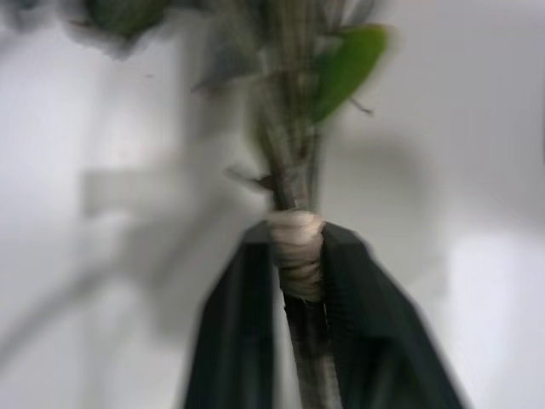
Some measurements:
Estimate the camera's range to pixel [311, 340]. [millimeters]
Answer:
It's roughly 88 millimeters from the lens.
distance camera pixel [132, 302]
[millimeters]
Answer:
That's 132 millimeters.
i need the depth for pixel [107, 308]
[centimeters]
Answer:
Depth: 13.2 centimeters.
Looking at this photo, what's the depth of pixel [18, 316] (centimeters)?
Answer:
13.2 centimeters.
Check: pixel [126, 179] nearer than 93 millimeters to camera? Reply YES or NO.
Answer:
NO
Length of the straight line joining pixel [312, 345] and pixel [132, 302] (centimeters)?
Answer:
My estimate is 7.9 centimeters.
